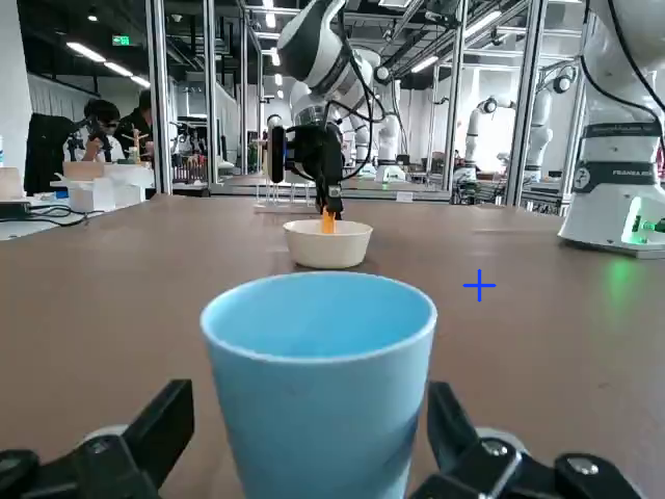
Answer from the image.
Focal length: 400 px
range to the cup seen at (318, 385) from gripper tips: 5cm
